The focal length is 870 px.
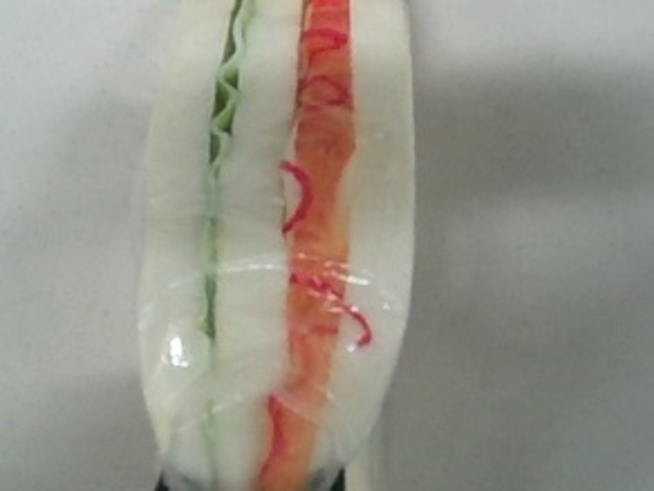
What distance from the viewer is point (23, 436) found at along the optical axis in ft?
0.75

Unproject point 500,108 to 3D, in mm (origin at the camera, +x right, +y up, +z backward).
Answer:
(41, 32, -202)

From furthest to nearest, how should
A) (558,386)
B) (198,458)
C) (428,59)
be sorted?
1. (558,386)
2. (428,59)
3. (198,458)

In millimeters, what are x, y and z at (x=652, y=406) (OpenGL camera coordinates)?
(83, -41, -224)

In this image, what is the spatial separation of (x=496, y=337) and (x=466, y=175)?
0.04m

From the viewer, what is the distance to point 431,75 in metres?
0.20

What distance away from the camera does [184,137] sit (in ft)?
0.51

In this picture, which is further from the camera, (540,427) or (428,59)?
(540,427)

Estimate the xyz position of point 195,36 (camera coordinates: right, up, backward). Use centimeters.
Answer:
(-2.6, 4.2, -17.2)

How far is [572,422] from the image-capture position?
0.23 meters

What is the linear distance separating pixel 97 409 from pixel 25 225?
51 mm

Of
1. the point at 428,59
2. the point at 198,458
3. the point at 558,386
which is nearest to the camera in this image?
the point at 198,458

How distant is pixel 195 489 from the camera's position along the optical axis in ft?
0.42

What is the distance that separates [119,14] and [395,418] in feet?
0.40

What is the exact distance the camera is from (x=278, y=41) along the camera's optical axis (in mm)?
168

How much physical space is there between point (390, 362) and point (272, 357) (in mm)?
18

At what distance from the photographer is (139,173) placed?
207mm

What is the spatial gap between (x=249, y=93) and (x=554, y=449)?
0.13m

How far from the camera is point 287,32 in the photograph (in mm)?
170

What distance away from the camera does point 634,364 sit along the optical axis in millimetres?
221

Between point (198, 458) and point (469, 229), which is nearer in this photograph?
point (198, 458)

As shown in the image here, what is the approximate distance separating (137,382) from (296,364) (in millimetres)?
102

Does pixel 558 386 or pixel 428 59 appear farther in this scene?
pixel 558 386
